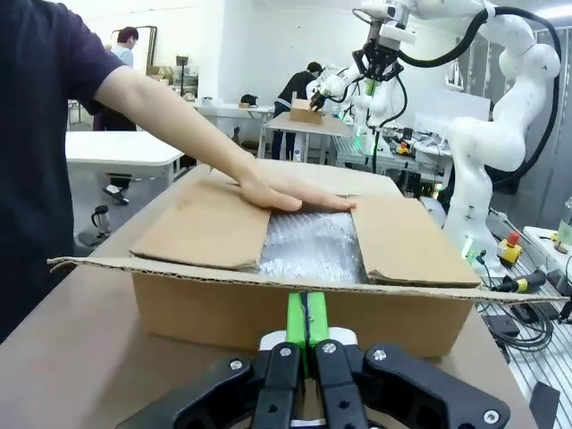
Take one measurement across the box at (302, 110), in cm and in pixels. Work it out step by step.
True span ≈ 24.3 cm
Edge pixels: (291, 109), (321, 113)
Span in pixels = √((321 - 291)² + (113 - 109)²) = 30 px
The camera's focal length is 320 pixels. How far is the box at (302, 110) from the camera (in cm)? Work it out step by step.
Distance = focal length × true span / span in pixels = 320 × 24.3 / 30 = 259.2 cm
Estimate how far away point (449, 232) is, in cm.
80.4
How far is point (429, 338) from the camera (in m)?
0.307
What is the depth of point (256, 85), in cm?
500.7
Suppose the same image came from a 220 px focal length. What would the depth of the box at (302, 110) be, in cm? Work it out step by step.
Distance = focal length × true span / span in pixels = 220 × 24.3 / 30 = 178.2 cm
